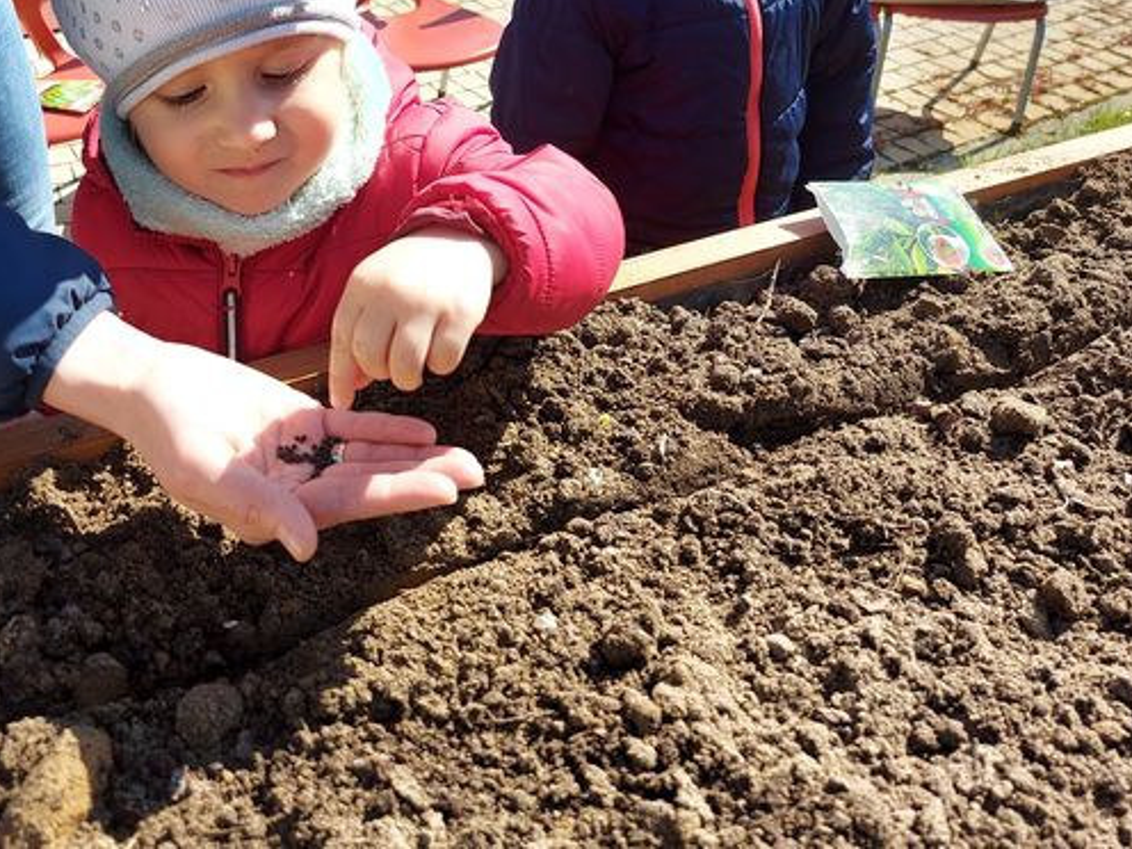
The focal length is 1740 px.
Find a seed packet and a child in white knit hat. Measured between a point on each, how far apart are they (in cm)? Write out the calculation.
Seed packet: at (907, 229), depth ≈ 112.0 cm
Child in white knit hat: at (281, 108), depth ≈ 102.5 cm
Difference across the image ≈ 40.3 cm
Depth difference = 112.0 − 102.5 = 9.5 cm
Total distance = √(difference across the image² + depth difference²) = √(40.3² + 9.5²) = 41.4 cm
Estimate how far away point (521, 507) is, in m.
0.97
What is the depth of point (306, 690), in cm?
88.9
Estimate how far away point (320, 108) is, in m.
1.04
